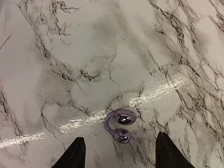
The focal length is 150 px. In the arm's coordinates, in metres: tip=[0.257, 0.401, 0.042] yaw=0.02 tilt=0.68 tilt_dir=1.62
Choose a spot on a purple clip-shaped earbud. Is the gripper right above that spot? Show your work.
Purple clip-shaped earbud: at (123, 136)
Where the gripper would land: (116, 135)
Offset right in the picture ~ 0.006 m
Offset up in the picture ~ -0.002 m
Picture right, in the arm's axes = (cos(yaw), sin(yaw)) = (cos(0.02), sin(0.02)) = (1.000, 0.020)
Picture up, in the arm's axes = (-sin(yaw), cos(yaw)) = (-0.020, 1.000)
Move = offset right * picture right + offset up * picture up = 0.006 * (1.000, 0.020) + (-0.002) * (-0.020, 1.000) = (0.006, -0.002) m
Target = tip + move = (0.257, 0.401) + (0.006, -0.002) = (0.263, 0.399) m
Length of the move = sqrt(0.006**2 + (-0.002)**2) = 0.006 m
Lined up (within 0.02 m)? 0.006 < 0.02, so yes
